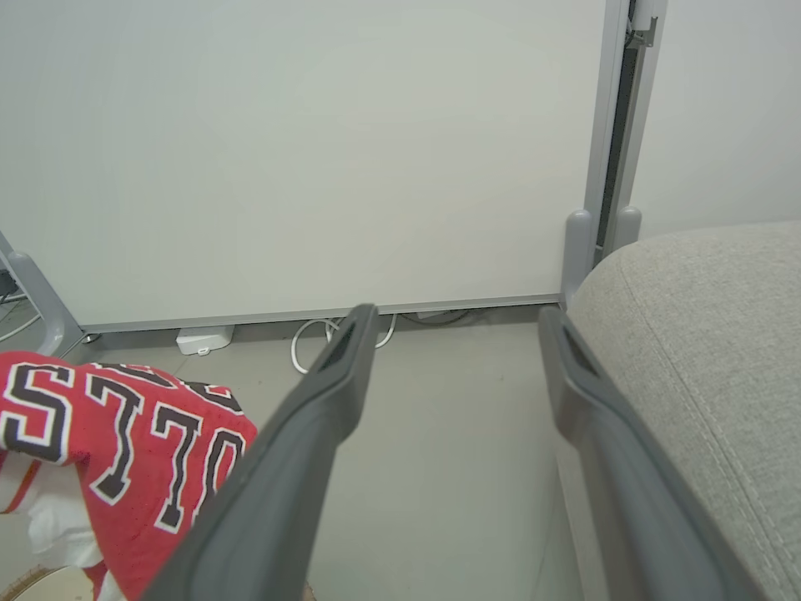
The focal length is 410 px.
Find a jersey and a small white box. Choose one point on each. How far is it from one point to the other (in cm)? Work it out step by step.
Jersey: pixel (151, 432), depth ≈ 18.2 cm
Small white box: pixel (199, 340), depth ≈ 78.3 cm
Difference across the image ≈ 36.8 cm
Depth difference = 78.3 − 18.2 = 60.1 cm
Straight-line distance = √(difference across the image² + depth difference²) = √(36.8² + 60.1²) = 70.5 cm
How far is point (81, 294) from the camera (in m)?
0.71
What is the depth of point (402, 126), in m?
0.57
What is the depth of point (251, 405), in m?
0.68
